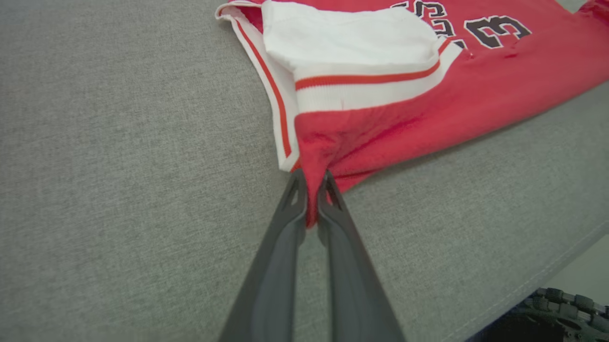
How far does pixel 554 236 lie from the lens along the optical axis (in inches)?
6.38

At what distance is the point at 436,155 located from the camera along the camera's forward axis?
6.31 inches

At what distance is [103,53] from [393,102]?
20.1cm

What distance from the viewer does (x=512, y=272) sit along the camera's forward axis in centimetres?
14.7

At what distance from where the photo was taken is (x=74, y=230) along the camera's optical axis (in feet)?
0.376

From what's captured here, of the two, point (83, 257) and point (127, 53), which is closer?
point (83, 257)

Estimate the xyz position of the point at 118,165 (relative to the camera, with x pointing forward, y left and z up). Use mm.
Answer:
(129, 105, -1)

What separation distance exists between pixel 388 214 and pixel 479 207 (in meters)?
0.069

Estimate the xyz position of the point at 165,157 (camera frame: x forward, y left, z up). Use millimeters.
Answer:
(134, 80, 3)

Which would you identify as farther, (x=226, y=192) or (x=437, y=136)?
(x=437, y=136)

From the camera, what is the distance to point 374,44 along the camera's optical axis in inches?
6.51

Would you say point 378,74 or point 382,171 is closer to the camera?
point 378,74

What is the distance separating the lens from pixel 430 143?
15.0 cm

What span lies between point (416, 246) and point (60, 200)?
0.202m

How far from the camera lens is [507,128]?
18.0 centimetres

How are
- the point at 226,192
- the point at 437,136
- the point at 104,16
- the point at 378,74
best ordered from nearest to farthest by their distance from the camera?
the point at 378,74 → the point at 226,192 → the point at 437,136 → the point at 104,16

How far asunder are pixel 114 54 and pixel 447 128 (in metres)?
0.240

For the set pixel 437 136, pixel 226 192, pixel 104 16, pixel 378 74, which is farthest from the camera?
pixel 104 16

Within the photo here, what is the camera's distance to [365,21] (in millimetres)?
174

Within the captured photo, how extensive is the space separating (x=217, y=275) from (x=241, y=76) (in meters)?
0.128

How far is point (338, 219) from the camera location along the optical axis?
77mm

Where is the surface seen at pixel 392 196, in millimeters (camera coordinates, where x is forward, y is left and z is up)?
(145, -56, -21)

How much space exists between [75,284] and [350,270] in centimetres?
13.6
